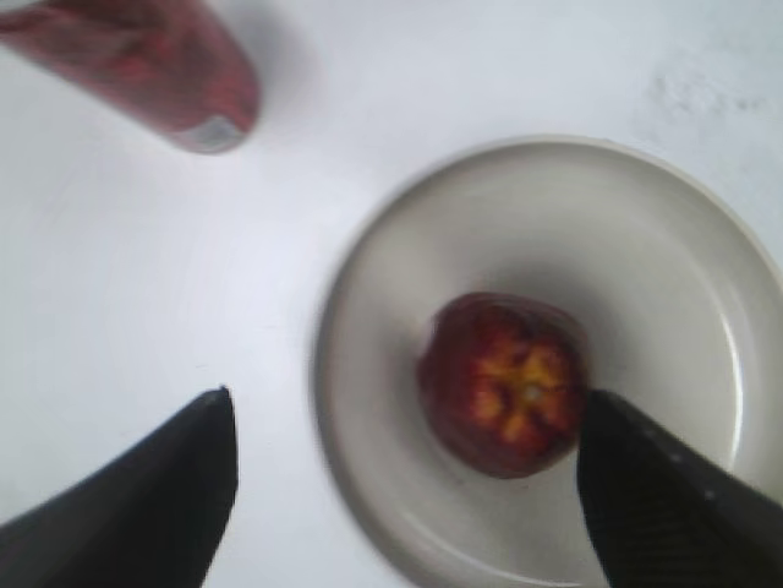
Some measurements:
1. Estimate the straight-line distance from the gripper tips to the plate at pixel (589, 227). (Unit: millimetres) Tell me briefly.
The straight-line distance between the gripper tips and the plate at pixel (589, 227) is 183 millimetres.
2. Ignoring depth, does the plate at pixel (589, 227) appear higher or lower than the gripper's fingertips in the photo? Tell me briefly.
In the photo, the plate at pixel (589, 227) appears higher than the gripper's fingertips.
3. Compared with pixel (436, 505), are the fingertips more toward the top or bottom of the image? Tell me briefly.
The fingertips are nearer the top of the image than pixel (436, 505).
